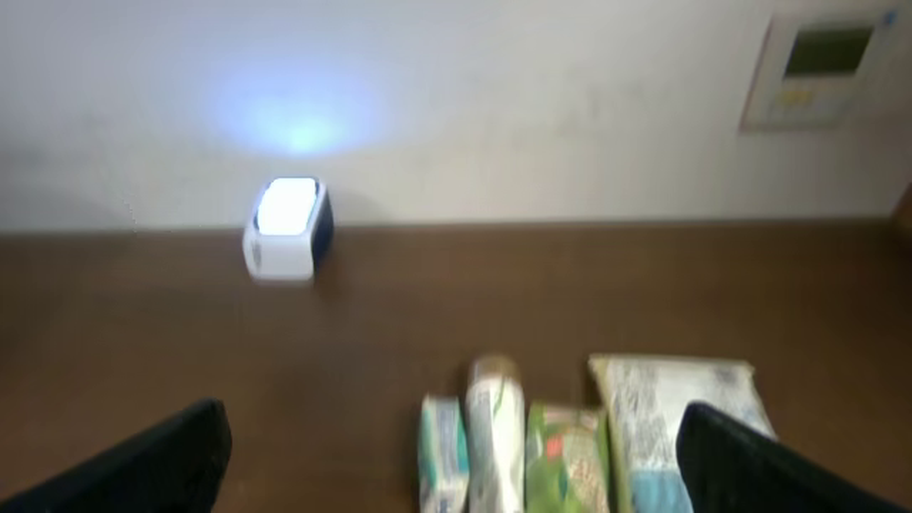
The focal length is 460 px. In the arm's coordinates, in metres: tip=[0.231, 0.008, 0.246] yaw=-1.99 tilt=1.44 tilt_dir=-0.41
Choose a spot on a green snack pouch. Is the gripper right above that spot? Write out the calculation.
Green snack pouch: at (567, 432)
Where the gripper would land: below the picture
Offset right in the picture ~ 0.071 m
Offset up in the picture ~ 0.154 m
Picture right, in the arm's axes = (cos(yaw), sin(yaw)) = (cos(-1.99), sin(-1.99)) = (-0.407, -0.913)
Picture up, in the arm's axes = (-sin(yaw), cos(yaw)) = (0.913, -0.407)
Move = offset right * picture right + offset up * picture up = 0.071 * (-0.407, -0.913) + 0.154 * (0.913, -0.407) = (0.112, -0.128) m
New position = tip + move = (0.231, 0.008) + (0.112, -0.128) = (0.343, -0.120) m
Length of the move = sqrt(0.112**2 + (-0.128)**2) = 0.170 m
Lined up (within 0.02 m)? 0.170 >= 0.02, so no
